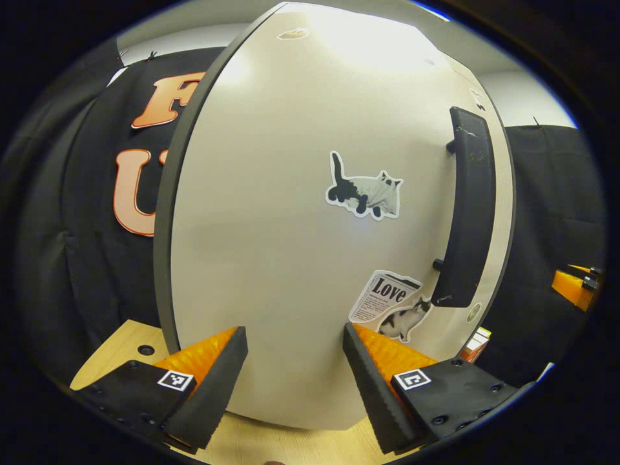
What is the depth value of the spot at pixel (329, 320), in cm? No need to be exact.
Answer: Its depth is about 16cm.
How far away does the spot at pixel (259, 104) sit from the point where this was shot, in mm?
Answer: Approximately 134mm.
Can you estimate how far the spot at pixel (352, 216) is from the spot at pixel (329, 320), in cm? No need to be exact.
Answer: Around 10cm.
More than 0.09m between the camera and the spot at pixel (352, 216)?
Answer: yes
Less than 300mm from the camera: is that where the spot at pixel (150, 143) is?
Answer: no
